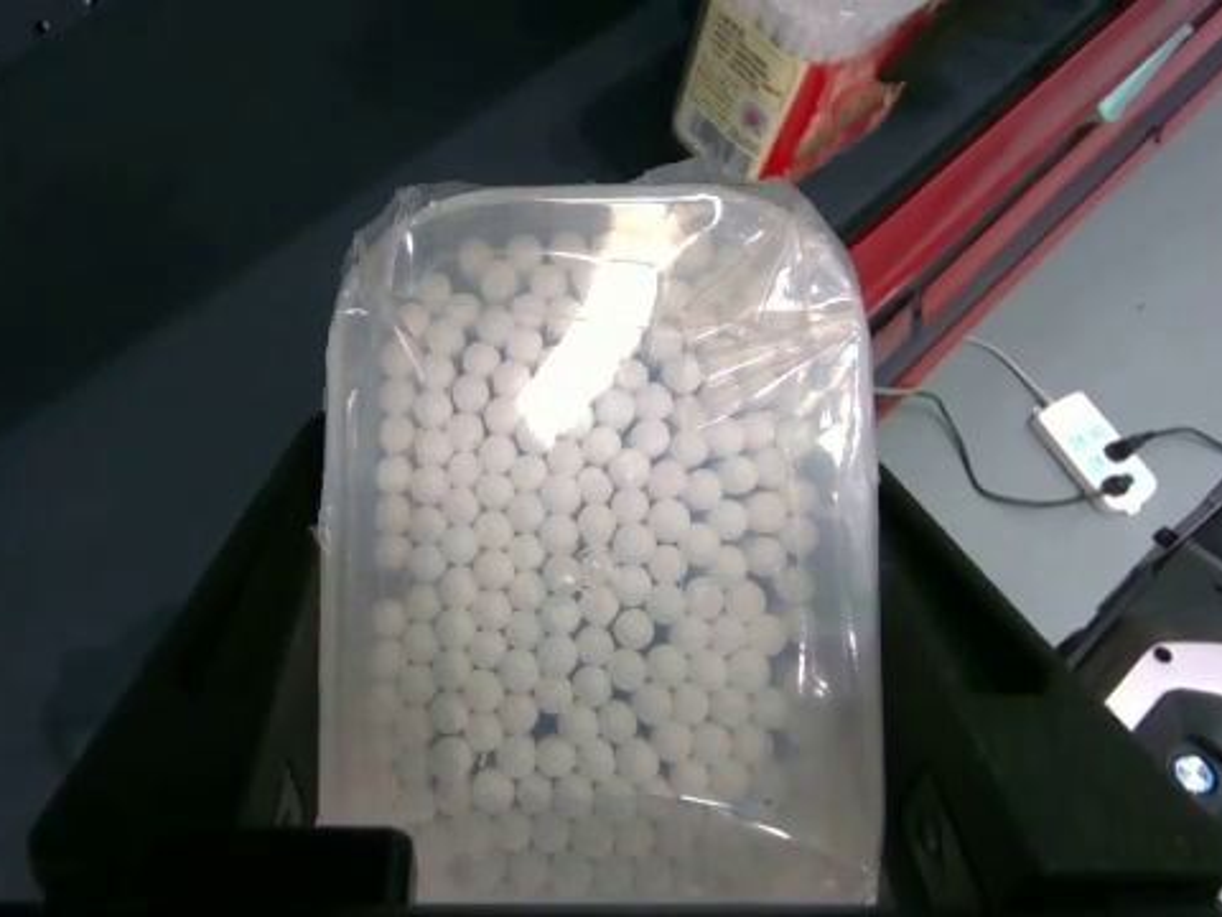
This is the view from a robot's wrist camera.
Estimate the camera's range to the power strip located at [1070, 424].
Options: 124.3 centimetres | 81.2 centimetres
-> 124.3 centimetres
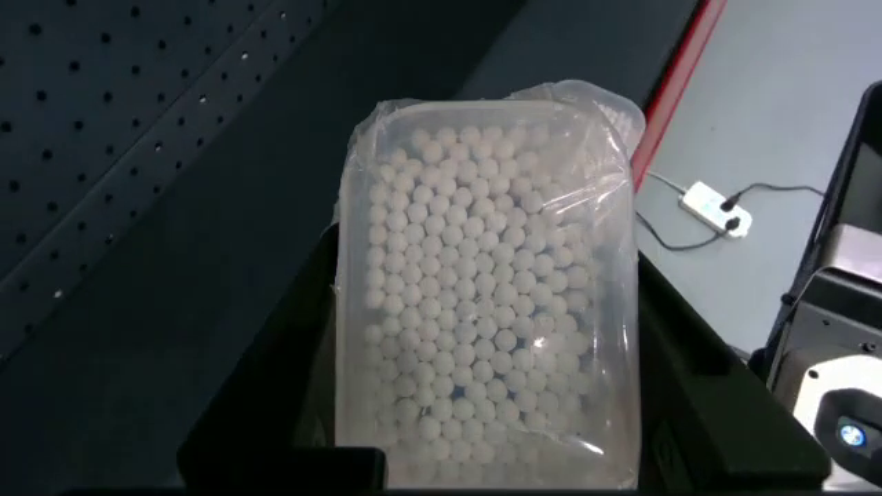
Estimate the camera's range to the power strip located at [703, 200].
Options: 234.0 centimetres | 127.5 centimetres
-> 127.5 centimetres
